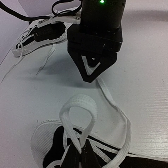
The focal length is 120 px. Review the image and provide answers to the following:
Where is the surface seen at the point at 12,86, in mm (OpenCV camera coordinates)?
(-208, 10, 311)

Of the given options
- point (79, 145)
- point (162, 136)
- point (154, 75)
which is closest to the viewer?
point (79, 145)

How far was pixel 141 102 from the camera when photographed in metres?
0.177

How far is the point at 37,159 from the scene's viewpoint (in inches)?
5.57

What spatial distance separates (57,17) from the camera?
0.515 feet

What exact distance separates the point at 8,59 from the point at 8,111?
0.257 m

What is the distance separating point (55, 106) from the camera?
0.227 meters

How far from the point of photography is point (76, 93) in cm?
22.7

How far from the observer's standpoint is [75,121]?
0.652 feet

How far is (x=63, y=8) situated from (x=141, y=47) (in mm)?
455

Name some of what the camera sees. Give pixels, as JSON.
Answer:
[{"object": "lace", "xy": [116, 109]}]

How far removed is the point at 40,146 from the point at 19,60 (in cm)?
32.1

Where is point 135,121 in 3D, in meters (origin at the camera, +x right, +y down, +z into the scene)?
(0.079, 0.056, 0.166)

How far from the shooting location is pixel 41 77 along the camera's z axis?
0.285 meters

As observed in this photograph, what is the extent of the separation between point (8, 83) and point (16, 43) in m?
0.160

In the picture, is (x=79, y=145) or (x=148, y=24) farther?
(x=148, y=24)

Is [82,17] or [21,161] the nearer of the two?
[82,17]

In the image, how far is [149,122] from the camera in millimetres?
157
